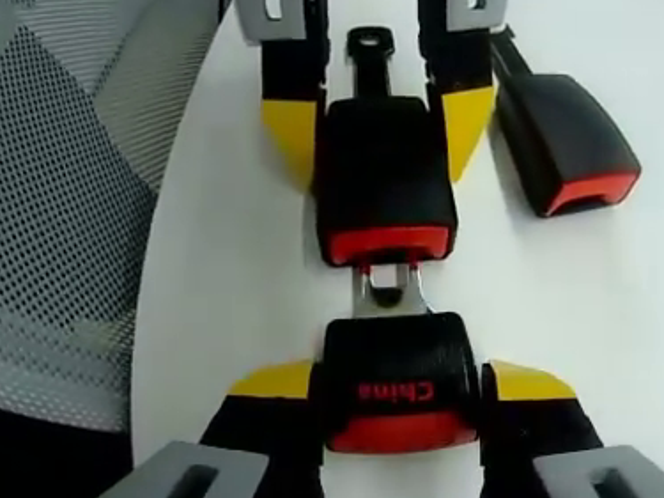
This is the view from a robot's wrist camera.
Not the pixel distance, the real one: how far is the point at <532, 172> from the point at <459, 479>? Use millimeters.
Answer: That's roughly 130mm.
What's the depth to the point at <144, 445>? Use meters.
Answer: 0.13m from the camera.
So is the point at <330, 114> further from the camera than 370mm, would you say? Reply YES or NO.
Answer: NO
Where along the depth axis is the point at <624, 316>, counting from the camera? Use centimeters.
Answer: I'd say 13cm.
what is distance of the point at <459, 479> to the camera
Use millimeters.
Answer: Estimated at 115mm.
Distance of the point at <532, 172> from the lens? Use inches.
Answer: It's about 6in away.
